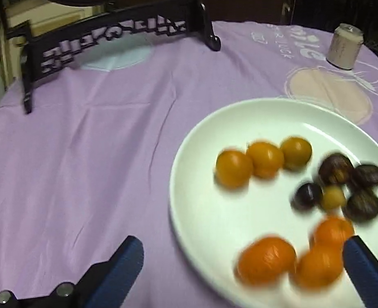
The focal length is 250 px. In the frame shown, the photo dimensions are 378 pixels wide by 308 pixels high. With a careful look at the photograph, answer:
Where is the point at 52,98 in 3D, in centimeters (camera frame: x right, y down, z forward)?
(-24.5, -9.7, 38.9)

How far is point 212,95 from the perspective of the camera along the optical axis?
1.194ft

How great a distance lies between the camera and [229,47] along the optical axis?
0.474 m

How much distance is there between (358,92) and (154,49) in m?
0.402

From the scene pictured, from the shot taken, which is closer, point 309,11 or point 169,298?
point 169,298

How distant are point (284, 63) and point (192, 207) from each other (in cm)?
35.5

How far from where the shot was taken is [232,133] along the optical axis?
28.5 cm

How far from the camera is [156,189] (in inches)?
10.06

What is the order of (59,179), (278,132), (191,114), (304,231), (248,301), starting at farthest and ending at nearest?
(191,114) > (278,132) > (59,179) > (304,231) > (248,301)

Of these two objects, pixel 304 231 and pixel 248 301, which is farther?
pixel 304 231

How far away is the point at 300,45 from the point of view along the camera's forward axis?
496 millimetres

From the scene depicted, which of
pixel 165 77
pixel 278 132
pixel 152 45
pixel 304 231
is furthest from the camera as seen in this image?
pixel 152 45

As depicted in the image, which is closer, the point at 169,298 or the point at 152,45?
the point at 169,298

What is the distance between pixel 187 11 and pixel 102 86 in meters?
0.232

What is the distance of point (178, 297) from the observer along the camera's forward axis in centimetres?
18.6

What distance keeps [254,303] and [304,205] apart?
0.108 m

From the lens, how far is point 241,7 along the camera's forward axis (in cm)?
99.2

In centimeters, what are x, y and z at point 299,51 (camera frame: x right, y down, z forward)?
(22.9, -23.0, 47.9)

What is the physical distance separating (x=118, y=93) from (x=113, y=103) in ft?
0.094

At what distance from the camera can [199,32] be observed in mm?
504

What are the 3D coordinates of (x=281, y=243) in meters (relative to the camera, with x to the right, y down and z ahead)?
(0.066, 0.066, 0.166)

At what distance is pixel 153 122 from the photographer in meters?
0.320

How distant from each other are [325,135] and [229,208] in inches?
6.36
